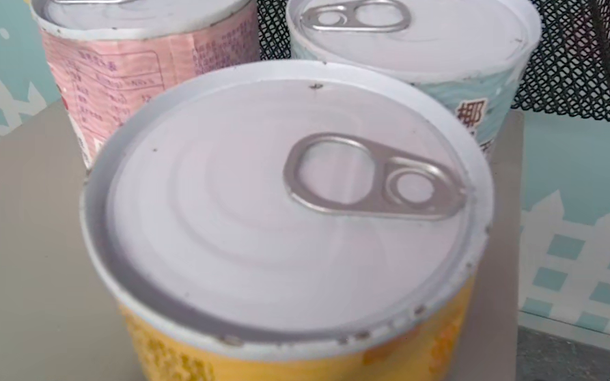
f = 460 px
The distance between the lens and the yellow can @ 291,287 is 7.0cm.
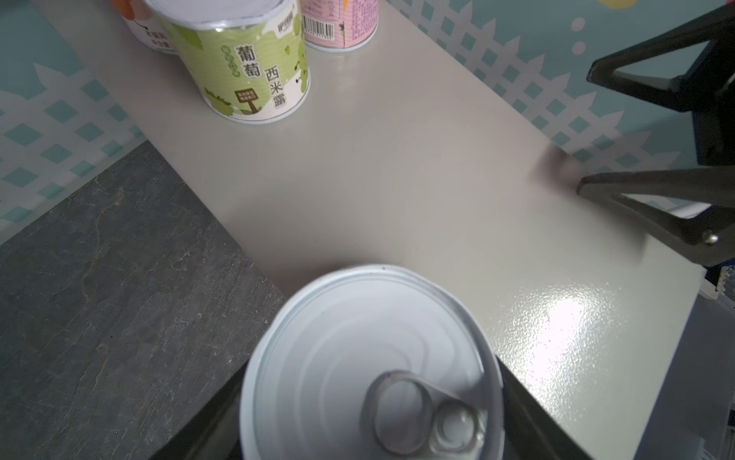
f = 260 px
The distance between the lens and the tabletop @ 429,184 is 17.3cm.
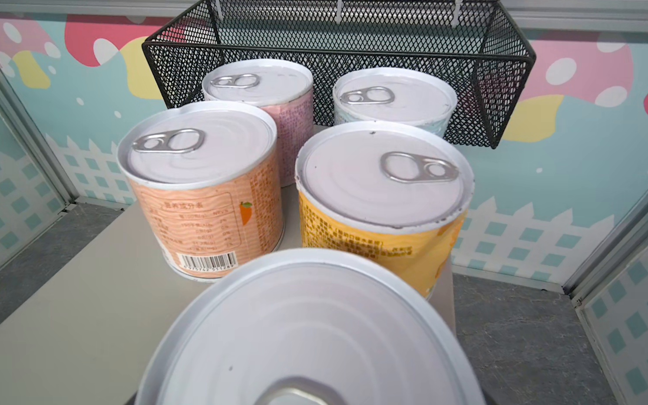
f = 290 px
The distance between the lens and the yellow can @ 383,178 is 12.6cm.
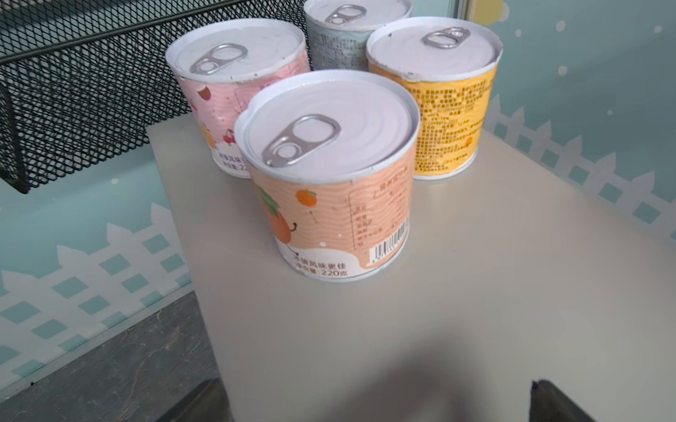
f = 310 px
The distance between the lens and the orange-labelled can @ 333,175 is 10.6cm.
